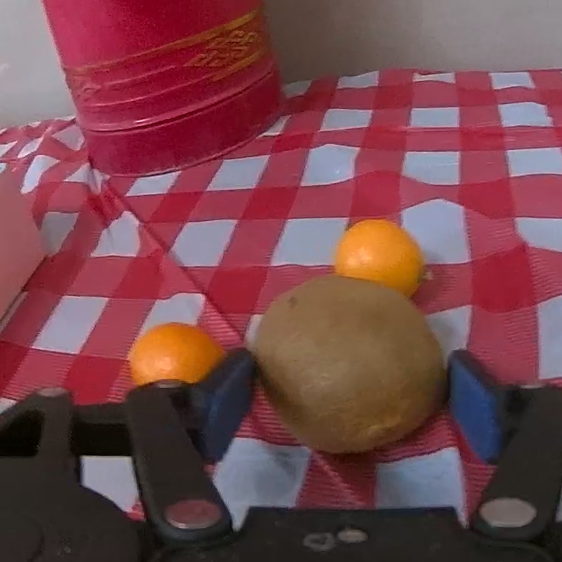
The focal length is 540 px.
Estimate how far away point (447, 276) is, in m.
0.217
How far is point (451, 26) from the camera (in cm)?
40.2
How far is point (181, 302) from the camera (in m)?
0.228
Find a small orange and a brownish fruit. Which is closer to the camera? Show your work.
Small orange: at (375, 251), depth ~ 19.7 cm
Brownish fruit: at (348, 355), depth ~ 14.2 cm
Depths: 14.2 < 19.7
Closer to the camera: brownish fruit
